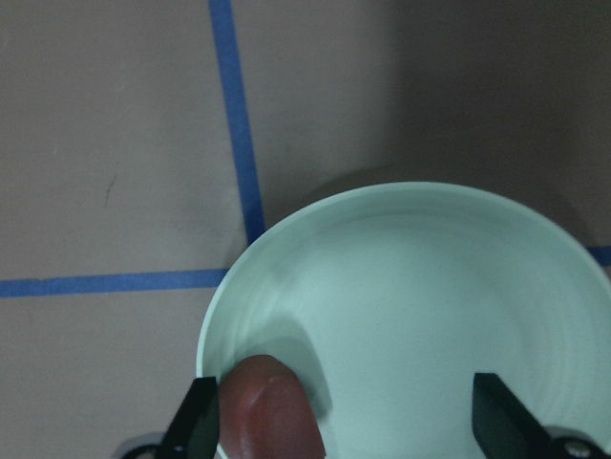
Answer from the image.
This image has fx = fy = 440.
Input: If I'm looking through this camera, how far away is pixel (x=14, y=32)? (Unit: cm) Roughly is fine.
Output: It's about 19cm away.
Input: Report the depth value at pixel (x=125, y=207). (Unit: cm) Roughly is fine.
Output: About 21cm.
Input: how far away is the bun at (x=271, y=412) from the camera in this shot
(Unit: cm) Roughly is fine.
Output: The depth is 18cm.
Input: From the camera, how far is pixel (x=191, y=54)? (Unit: cm) Roughly is fine.
Output: Approximately 19cm.
Input: What depth would a depth sensor at the camera report for pixel (x=96, y=209)? (Unit: cm) Roughly is fine.
Output: 21cm or so.
Input: Work out how far pixel (x=501, y=280) is from the camera's viewpoint. (Unit: cm) Roughly is fine.
Output: Maybe 20cm.
Input: Depth of pixel (x=363, y=114) from the viewer? (Unit: cm) Roughly is fine.
Output: About 19cm.
Input: depth of pixel (x=480, y=316)
(Unit: cm) Roughly is fine.
Output: About 21cm.
